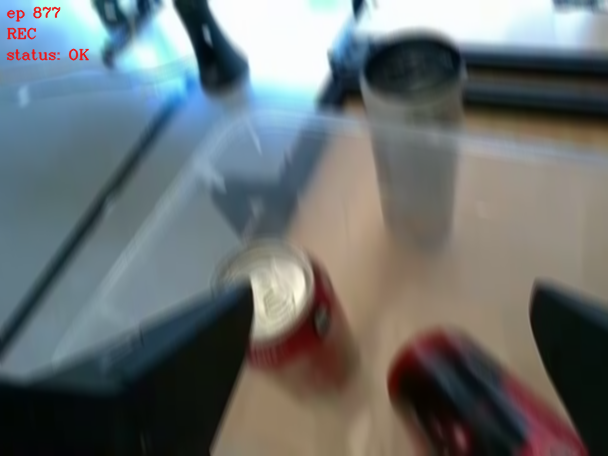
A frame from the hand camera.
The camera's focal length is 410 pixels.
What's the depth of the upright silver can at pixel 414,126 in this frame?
8.3 inches.
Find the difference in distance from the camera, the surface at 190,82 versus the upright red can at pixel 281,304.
73.9 inches behind.
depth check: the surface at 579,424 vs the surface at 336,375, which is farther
The surface at 336,375 is further away.
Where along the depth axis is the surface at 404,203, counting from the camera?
The camera is 11.2 inches from the surface at 404,203.
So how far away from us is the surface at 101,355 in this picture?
Maybe 2.8 inches.
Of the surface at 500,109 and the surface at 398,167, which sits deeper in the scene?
I'd go with the surface at 500,109.
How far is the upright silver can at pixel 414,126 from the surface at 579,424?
Straight line: 6.3 inches.
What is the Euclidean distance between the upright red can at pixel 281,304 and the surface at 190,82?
roughly 82.4 inches
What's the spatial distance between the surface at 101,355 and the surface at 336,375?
roughly 8.5 inches
